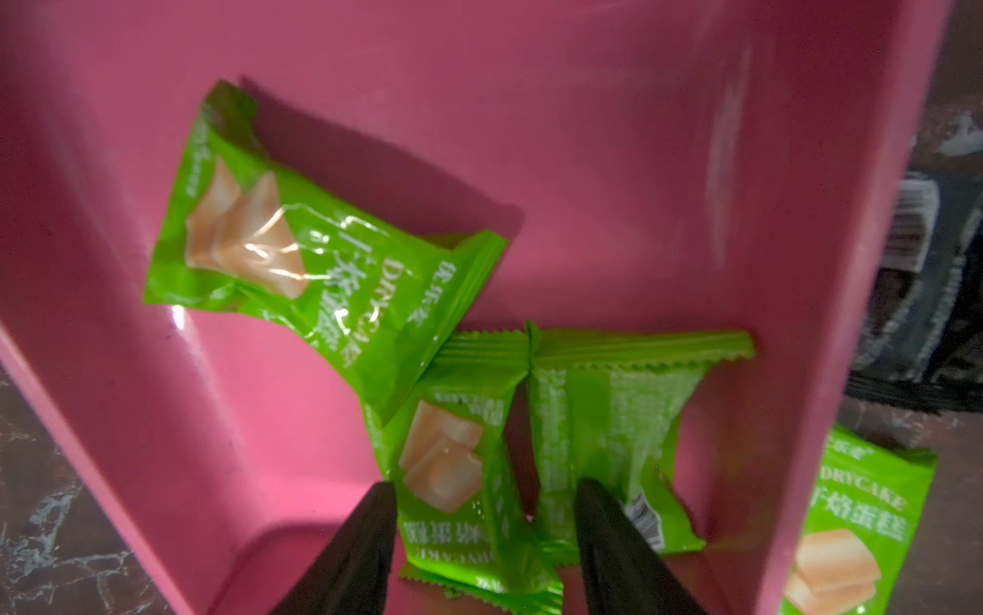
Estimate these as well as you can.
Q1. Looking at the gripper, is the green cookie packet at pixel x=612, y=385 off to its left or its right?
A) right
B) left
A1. A

